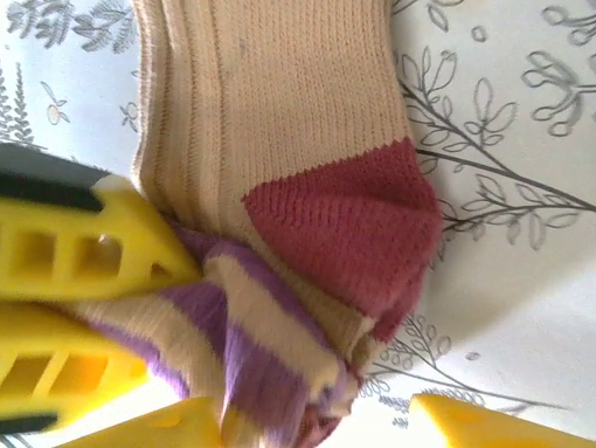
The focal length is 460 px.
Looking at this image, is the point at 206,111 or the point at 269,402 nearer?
the point at 269,402

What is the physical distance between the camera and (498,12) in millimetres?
86

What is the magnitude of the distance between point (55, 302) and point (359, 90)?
0.278 ft

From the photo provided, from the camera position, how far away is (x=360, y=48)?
101mm

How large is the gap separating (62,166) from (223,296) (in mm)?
47

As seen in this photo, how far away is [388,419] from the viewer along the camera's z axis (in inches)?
4.66

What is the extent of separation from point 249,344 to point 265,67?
0.215 ft

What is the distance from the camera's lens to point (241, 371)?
8.9cm

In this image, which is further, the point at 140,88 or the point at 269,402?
the point at 140,88

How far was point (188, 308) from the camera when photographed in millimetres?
105

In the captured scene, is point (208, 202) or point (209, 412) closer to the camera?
point (209, 412)

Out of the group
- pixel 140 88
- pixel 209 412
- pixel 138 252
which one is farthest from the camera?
pixel 140 88

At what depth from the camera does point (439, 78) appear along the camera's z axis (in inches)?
3.74

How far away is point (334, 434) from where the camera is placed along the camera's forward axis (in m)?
0.130

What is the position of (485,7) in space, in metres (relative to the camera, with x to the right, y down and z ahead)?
(0.036, -0.041, 0.087)

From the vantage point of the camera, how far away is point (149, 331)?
0.337ft

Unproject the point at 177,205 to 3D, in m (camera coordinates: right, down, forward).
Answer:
(-0.034, -0.005, 0.128)

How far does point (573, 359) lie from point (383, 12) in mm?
82

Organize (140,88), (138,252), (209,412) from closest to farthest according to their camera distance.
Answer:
1. (209,412)
2. (138,252)
3. (140,88)

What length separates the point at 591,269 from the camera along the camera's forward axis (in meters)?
0.085

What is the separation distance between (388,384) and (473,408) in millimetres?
38

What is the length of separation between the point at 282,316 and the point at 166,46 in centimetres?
8.1

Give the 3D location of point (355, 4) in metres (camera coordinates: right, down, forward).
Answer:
(0.013, -0.048, 0.101)
